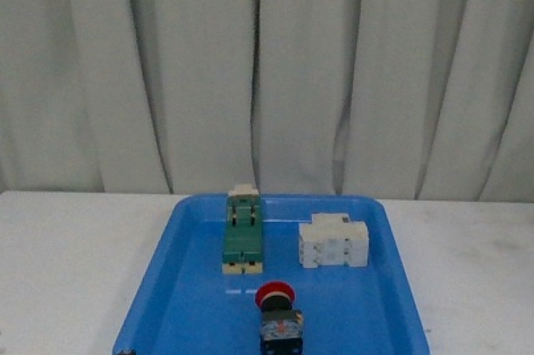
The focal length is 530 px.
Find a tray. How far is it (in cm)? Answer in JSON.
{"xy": [194, 305], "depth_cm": 54.7}
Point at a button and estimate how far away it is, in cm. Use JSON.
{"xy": [280, 325], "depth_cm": 46.6}
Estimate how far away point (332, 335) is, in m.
0.511
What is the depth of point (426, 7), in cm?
59.7
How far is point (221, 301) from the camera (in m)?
0.552
